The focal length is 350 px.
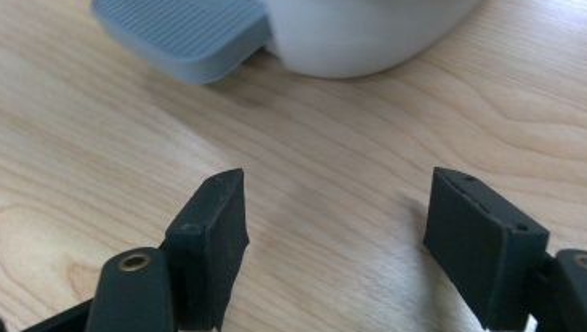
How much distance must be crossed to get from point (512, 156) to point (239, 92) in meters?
0.103

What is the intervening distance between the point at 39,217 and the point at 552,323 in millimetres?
154

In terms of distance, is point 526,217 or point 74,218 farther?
point 74,218

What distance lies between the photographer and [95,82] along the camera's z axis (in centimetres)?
15.9

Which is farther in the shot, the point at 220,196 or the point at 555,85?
the point at 555,85

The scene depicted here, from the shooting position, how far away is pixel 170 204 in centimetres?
12.3

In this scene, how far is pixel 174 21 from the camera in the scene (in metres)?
0.123

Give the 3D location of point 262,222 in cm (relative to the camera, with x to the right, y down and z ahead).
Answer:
(-1.0, 1.8, 11.4)

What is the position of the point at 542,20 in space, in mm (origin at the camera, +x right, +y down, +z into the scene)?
(103, -60, 140)

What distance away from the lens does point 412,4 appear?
107mm

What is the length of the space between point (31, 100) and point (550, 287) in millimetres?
197

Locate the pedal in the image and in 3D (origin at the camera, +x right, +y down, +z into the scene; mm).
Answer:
[180, 26], at (-38, -47, 121)

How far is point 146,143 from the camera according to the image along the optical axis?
0.138 metres

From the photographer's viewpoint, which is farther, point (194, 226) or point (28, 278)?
point (28, 278)

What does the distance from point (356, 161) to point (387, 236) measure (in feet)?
0.093

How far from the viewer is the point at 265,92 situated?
0.466 feet

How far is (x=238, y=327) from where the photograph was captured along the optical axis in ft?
0.326

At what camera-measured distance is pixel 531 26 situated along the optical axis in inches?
5.49
